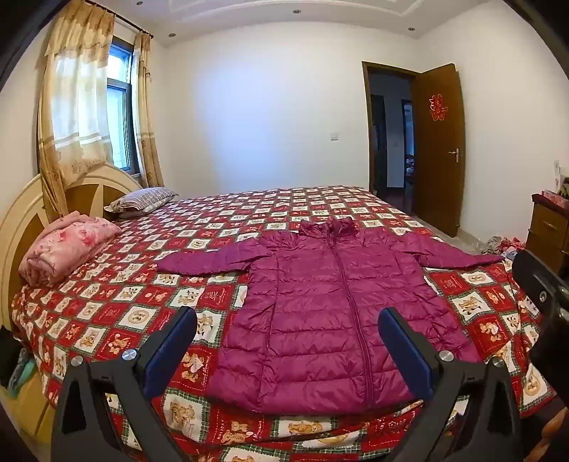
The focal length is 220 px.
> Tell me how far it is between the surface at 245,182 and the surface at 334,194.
1.426 meters
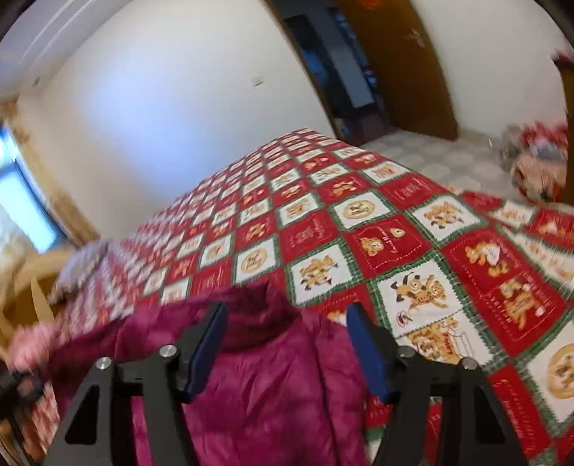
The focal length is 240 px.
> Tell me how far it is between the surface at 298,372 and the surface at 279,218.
0.344 meters
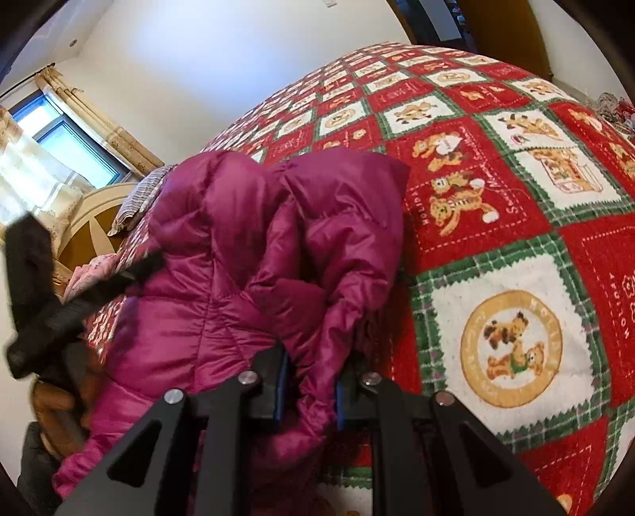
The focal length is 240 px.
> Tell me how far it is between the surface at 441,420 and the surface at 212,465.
0.066 meters
